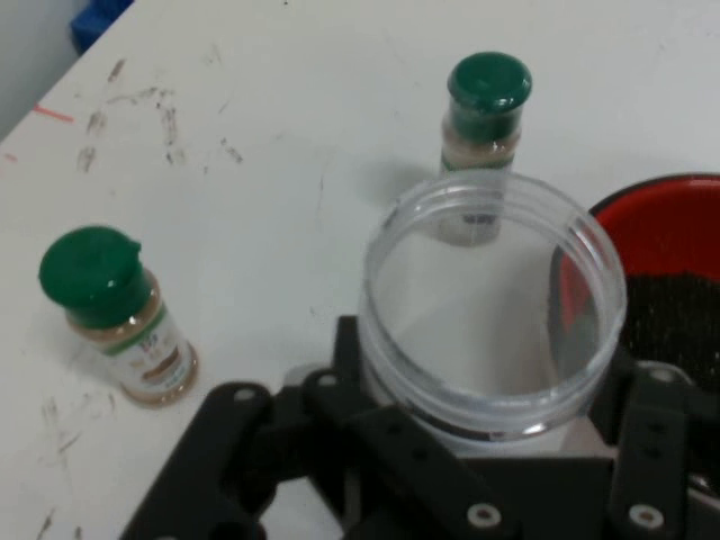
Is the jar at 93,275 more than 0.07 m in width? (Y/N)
N
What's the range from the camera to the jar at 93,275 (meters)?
The camera is 0.255 m from the jar at 93,275.
